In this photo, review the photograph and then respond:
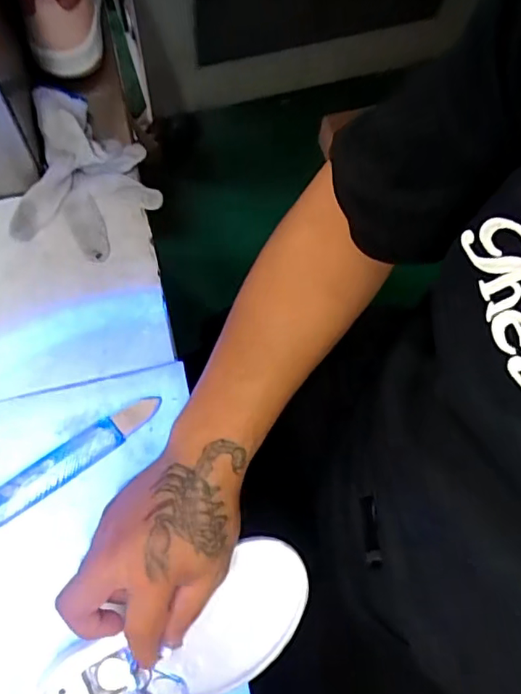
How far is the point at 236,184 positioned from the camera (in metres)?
1.31

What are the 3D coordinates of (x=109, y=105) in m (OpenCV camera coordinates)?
(-0.155, -0.248, 0.581)

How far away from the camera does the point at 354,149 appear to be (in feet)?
1.22

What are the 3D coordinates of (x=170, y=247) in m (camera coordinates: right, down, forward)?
(-0.197, -0.218, 1.246)

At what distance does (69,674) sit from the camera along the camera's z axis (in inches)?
15.46

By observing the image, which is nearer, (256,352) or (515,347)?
(515,347)

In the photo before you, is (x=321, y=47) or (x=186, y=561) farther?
(x=321, y=47)

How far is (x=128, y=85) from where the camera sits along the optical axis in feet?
4.48

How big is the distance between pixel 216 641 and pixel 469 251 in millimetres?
319

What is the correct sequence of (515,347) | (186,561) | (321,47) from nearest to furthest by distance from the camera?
(515,347), (186,561), (321,47)

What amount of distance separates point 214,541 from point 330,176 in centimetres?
25.7

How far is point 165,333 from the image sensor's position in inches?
19.82

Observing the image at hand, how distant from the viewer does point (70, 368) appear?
0.49m

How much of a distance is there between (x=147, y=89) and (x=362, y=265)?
1040mm

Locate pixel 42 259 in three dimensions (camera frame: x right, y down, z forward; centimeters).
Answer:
(-19.8, -7.9, 51.3)

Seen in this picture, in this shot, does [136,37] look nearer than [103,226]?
No

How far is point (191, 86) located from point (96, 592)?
116.8 cm

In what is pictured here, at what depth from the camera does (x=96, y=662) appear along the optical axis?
0.40 metres

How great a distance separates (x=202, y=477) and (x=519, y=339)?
21.6 cm

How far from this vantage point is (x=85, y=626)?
1.193ft

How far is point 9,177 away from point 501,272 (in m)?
0.43

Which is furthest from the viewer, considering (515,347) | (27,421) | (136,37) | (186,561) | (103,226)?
(136,37)

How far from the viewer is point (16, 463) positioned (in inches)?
18.05
